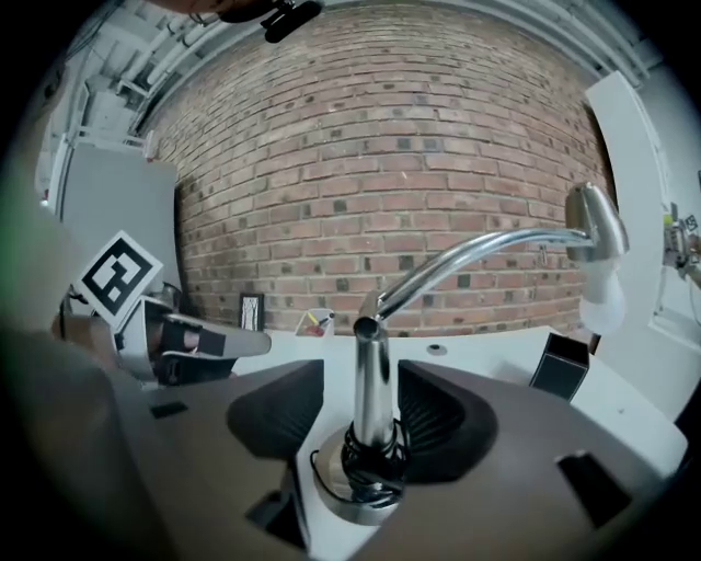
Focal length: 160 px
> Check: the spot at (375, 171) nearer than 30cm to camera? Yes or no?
No
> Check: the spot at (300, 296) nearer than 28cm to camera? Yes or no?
No
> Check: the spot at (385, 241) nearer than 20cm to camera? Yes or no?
No
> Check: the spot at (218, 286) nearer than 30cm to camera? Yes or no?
No
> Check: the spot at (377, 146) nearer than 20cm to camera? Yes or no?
No
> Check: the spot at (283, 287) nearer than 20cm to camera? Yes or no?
No
